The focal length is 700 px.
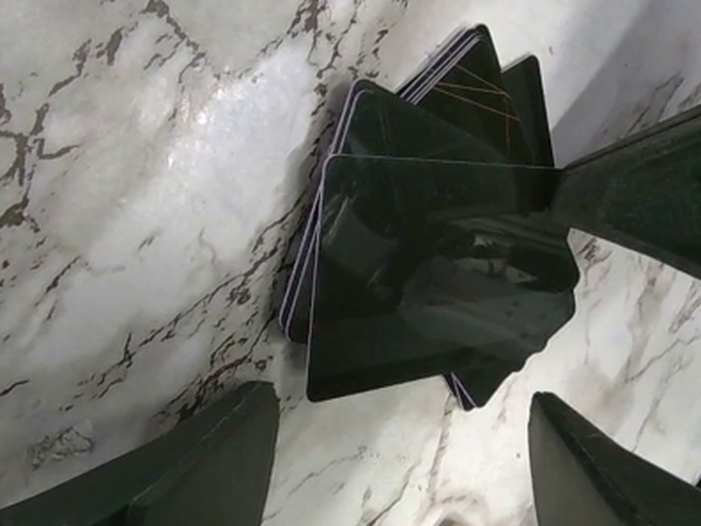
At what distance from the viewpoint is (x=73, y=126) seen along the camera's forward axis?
0.12 meters

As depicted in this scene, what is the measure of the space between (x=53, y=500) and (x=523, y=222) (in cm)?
13.1

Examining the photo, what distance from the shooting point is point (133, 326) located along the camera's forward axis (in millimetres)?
133

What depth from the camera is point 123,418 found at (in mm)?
136

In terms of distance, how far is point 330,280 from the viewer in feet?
0.48

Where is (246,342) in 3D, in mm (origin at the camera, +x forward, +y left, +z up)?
(148, 22, -17)

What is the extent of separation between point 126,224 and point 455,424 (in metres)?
0.11

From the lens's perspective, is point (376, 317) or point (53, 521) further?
point (376, 317)

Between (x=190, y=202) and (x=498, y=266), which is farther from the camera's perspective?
(x=498, y=266)

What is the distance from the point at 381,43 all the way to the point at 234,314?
65 millimetres

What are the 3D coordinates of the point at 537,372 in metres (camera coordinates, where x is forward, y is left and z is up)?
(0.215, -0.060, -0.035)

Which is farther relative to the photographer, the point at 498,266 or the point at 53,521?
the point at 498,266

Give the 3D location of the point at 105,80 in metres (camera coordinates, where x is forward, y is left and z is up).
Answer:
(0.120, 0.040, 0.029)

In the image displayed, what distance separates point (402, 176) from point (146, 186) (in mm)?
54

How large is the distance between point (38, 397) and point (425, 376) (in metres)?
0.09

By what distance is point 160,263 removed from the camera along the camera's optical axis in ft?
0.44

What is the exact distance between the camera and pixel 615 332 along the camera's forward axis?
0.24 metres

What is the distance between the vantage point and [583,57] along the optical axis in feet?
0.63

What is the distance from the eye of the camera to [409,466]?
19.0 cm

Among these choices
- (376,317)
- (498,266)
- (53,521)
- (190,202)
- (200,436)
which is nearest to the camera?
(53,521)

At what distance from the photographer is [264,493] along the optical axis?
137mm

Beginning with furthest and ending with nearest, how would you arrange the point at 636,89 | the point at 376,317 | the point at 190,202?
the point at 636,89 > the point at 376,317 > the point at 190,202

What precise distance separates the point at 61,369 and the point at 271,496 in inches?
2.37
